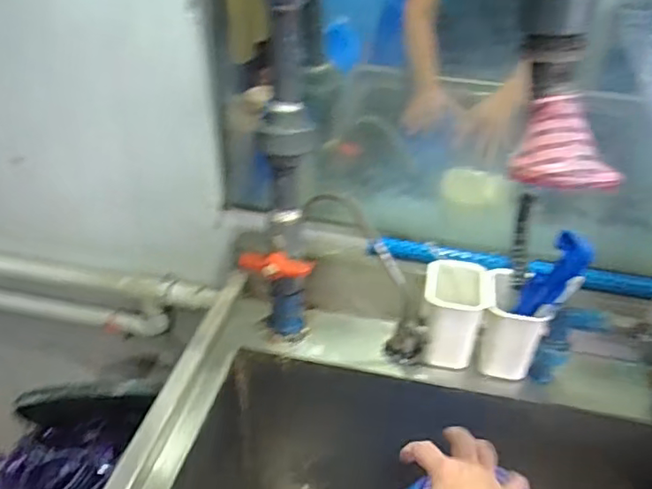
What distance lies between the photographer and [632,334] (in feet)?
2.240

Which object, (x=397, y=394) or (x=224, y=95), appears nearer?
(x=224, y=95)

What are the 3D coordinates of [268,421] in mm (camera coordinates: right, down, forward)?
(-110, 338, 1112)

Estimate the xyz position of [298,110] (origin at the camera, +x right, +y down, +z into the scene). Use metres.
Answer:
(-0.033, -0.158, 0.687)

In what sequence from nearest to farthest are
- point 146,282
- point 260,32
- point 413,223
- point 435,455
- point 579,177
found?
point 579,177, point 435,455, point 260,32, point 413,223, point 146,282

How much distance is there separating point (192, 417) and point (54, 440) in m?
0.364

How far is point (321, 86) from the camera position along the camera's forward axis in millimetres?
796

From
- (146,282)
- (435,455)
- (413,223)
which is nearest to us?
(435,455)

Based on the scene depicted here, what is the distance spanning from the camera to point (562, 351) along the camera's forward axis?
0.719 meters

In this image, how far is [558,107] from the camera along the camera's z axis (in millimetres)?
363

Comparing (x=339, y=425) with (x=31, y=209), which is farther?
(x=339, y=425)

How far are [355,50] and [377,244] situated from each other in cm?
148.4

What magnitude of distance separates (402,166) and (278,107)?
22.3 centimetres

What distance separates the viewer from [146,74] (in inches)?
35.32

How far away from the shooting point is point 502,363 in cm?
74.4

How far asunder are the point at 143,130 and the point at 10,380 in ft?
3.161

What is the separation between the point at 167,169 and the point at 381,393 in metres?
0.594

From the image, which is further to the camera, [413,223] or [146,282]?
[146,282]

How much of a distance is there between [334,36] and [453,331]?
1509mm

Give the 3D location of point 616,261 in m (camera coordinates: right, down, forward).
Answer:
(0.393, 0.023, 0.790)

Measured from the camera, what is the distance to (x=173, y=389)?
2.218ft

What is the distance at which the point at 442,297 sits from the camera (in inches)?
29.03

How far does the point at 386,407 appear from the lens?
3.807ft
